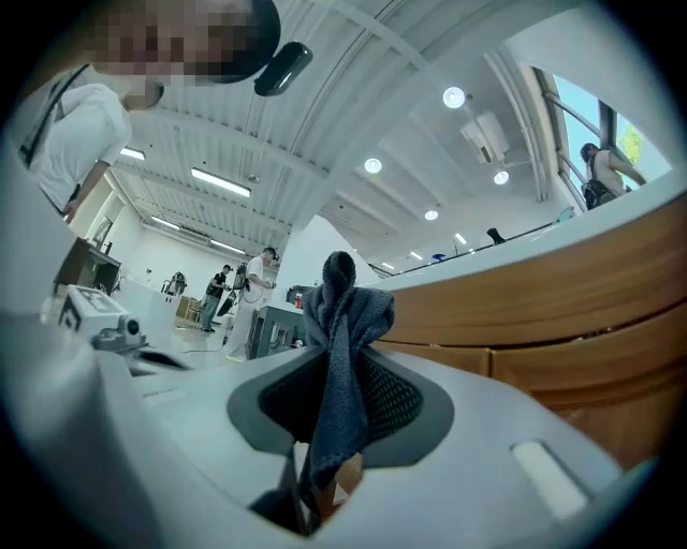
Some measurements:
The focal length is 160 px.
Q1. How much farther from the viewer is the spot at pixel (442, 290) than the cloth near (340, 355)?
a) 0.04m
b) 0.15m
c) 0.02m
d) 0.07m
A1. d

Q2. So how much further back is the spot at pixel (277, 188) than the spot at pixel (357, 148), then?
a) 1.03m
b) 0.58m
A2. a

Q3. If I'm looking through this camera, how far away is the spot at pixel (484, 281)?
a) 0.07m
b) 0.23m
c) 0.42m
d) 0.13m
A3. d

Q4. Is the spot at pixel (466, 330) or the spot at pixel (292, 158) the nearer one?
a) the spot at pixel (466, 330)
b) the spot at pixel (292, 158)
A4. a

